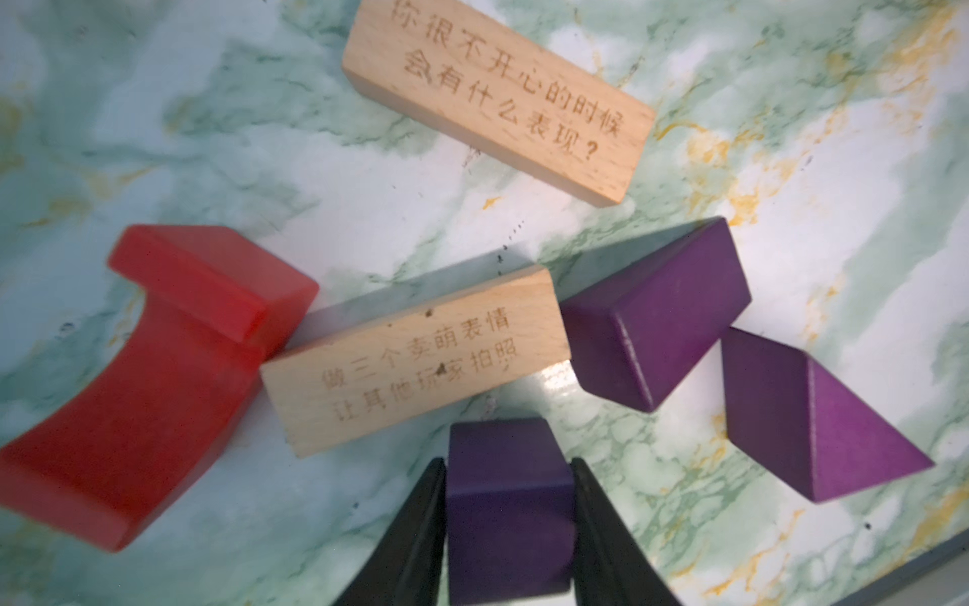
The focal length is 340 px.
Panning which way, right or left, would carry the purple triangular wedge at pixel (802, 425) out of view before it ever reaches the centre? -> Left.
If a vertical line swept across the image from right to left, which would it hit last: the purple triangular wedge or the purple cube at pixel (509, 472)? -> The purple cube.
Between the purple cube at pixel (509, 472) and the tan engraved wooden block at pixel (361, 380), which would max() with key set to pixel x return, the tan engraved wooden block at pixel (361, 380) or the purple cube at pixel (509, 472)? -> The purple cube.
